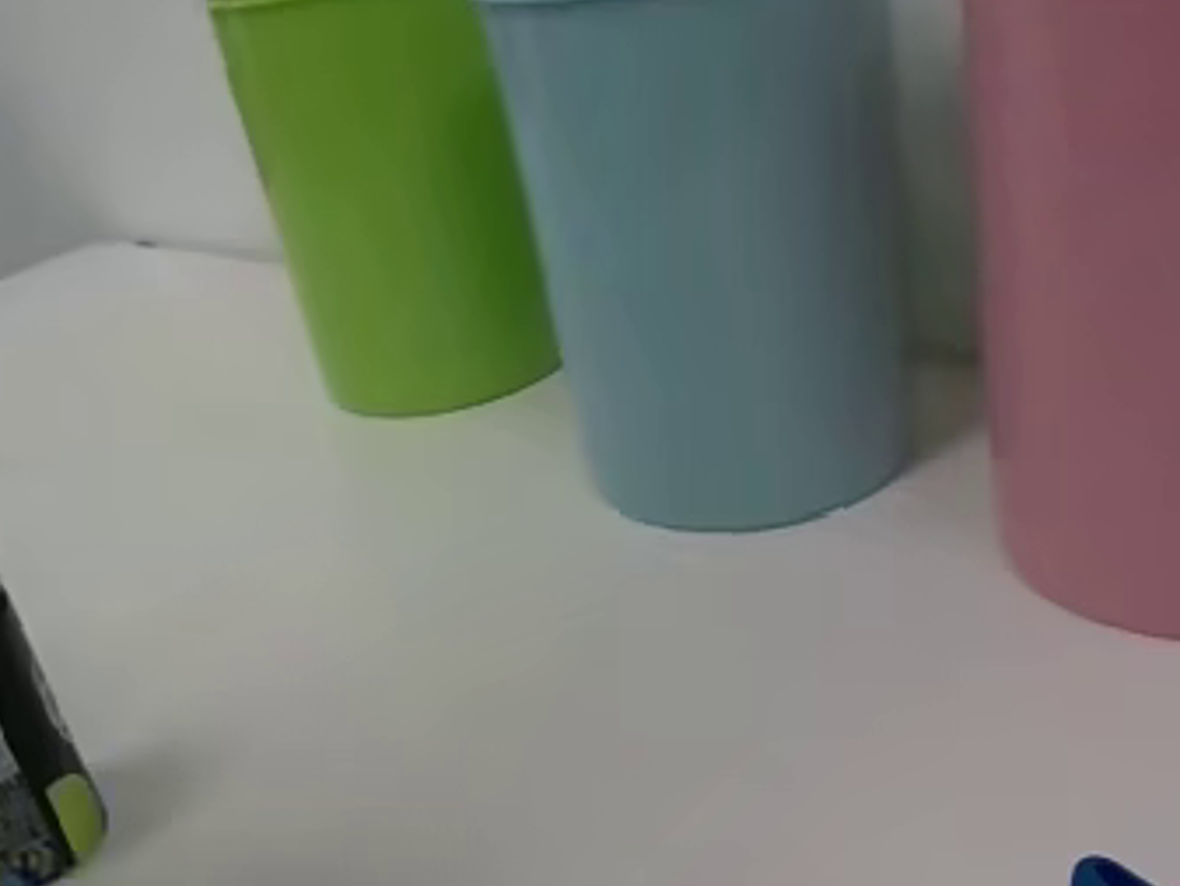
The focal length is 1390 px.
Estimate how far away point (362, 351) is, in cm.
73.2
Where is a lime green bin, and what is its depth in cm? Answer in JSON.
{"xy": [372, 120], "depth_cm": 66.4}
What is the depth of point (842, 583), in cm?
52.7
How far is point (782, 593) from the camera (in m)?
0.530
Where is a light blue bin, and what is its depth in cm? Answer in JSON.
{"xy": [705, 159], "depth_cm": 49.5}
